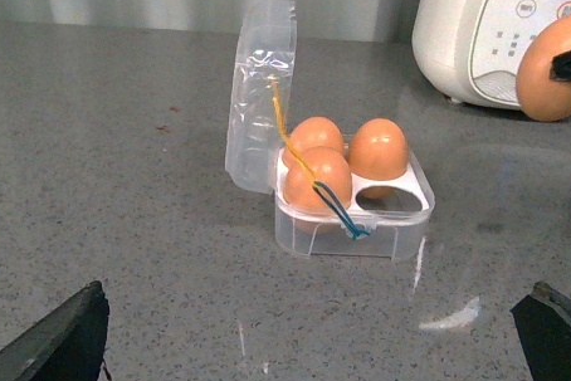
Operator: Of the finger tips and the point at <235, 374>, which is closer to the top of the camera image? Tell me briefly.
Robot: The finger tips are nearer the top of the camera image than the point at <235, 374>.
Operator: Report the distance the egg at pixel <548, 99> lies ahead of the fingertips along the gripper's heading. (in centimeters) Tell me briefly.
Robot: 15.6 centimetres more.
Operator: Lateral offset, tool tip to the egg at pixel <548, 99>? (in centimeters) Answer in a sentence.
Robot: I'd say 12.9 centimetres to the right.
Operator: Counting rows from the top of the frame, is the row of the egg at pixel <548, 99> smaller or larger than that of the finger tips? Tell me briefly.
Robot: The row number is smaller for the egg at pixel <548, 99>.
